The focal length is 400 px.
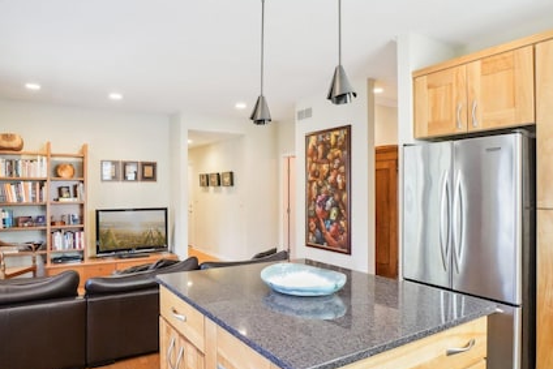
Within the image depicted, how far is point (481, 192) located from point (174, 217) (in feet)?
16.2

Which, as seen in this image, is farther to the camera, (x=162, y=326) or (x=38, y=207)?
(x=38, y=207)

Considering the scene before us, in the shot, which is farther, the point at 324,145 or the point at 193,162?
the point at 193,162

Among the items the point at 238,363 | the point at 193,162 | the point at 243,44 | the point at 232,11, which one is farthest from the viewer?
the point at 193,162

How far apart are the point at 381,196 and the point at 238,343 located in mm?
4062

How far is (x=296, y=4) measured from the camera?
8.67 ft

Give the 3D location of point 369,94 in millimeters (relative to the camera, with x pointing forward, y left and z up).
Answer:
(4454, -1052, 1011)

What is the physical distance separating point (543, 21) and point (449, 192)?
4.66 feet

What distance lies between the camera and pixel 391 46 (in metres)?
3.37

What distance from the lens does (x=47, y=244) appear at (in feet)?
17.8

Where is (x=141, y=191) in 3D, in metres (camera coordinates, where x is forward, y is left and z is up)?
(6.43, 2.17, -0.11)

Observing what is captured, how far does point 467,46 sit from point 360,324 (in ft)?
9.56

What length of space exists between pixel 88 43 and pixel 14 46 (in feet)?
2.09

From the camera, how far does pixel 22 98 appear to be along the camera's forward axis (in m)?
5.40

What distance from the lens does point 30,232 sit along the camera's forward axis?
5.63 m

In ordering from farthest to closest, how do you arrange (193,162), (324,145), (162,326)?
(193,162) → (324,145) → (162,326)

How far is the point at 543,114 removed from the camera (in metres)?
2.38

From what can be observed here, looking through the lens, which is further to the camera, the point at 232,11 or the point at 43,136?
the point at 43,136

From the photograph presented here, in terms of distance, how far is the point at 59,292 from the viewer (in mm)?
2866

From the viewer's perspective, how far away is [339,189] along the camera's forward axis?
4782 millimetres

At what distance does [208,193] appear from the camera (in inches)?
332

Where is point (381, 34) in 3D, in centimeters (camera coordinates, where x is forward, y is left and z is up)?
(313, -83, 119)

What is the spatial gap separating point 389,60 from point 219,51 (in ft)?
5.20
